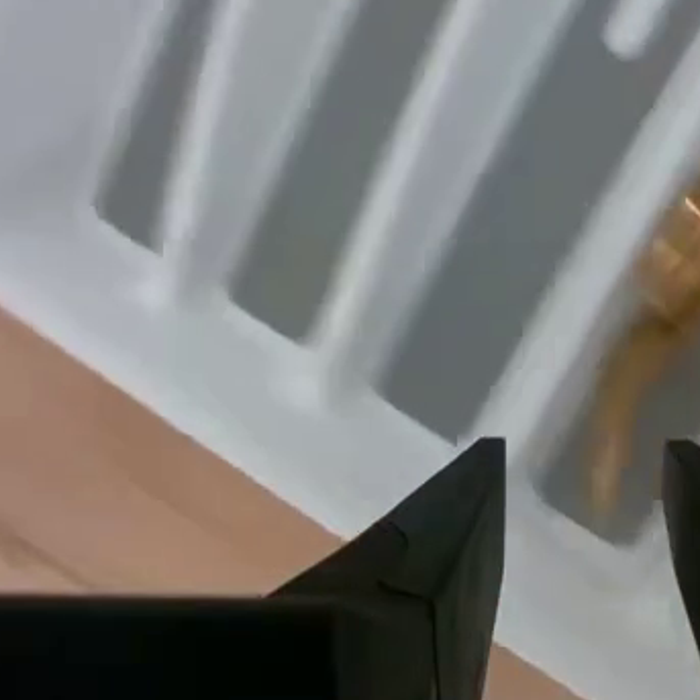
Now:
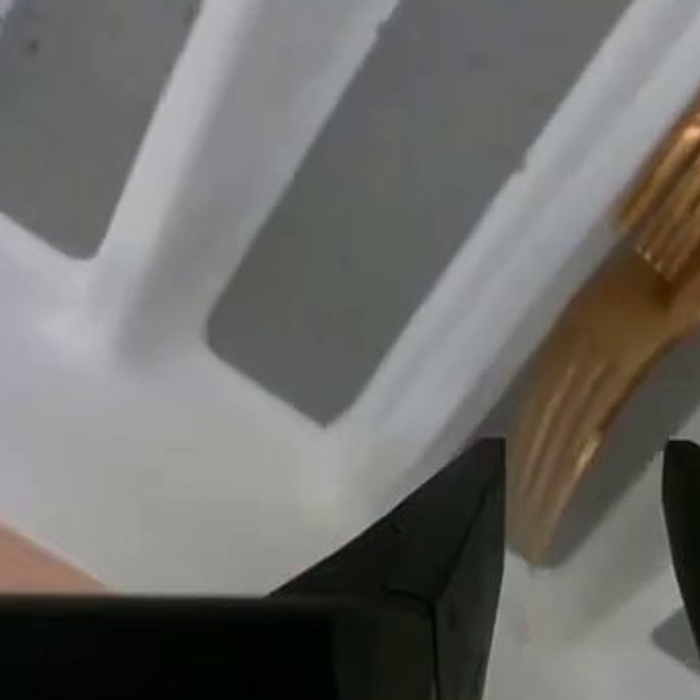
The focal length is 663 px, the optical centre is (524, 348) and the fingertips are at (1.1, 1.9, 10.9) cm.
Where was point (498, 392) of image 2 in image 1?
[573, 399]
